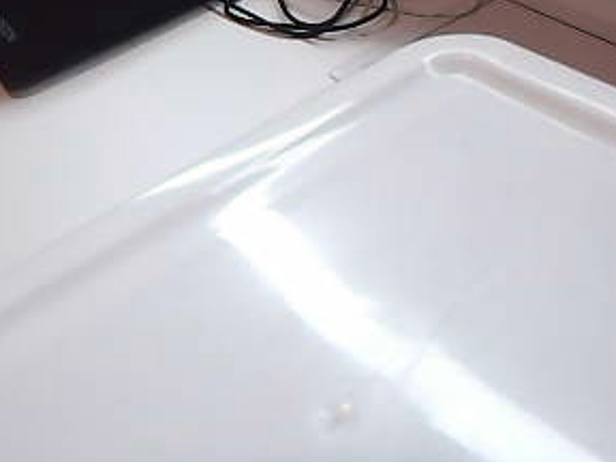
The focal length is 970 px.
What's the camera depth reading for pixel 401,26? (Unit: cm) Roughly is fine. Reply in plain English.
That's 53 cm.
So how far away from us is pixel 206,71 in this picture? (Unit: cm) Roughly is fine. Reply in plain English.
53 cm, roughly.
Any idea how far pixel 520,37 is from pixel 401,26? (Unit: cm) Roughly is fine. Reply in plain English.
Looks like 7 cm.
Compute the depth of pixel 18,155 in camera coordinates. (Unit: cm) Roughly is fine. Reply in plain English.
The camera is 50 cm from pixel 18,155.
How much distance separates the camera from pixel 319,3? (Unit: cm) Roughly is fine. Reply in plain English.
56 cm from the camera.
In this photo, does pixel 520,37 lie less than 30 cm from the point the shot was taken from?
no
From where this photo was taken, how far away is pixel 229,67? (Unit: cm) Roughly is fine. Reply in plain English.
Roughly 53 cm from the viewpoint.
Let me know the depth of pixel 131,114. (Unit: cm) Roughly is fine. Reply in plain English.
I'd estimate 51 cm.
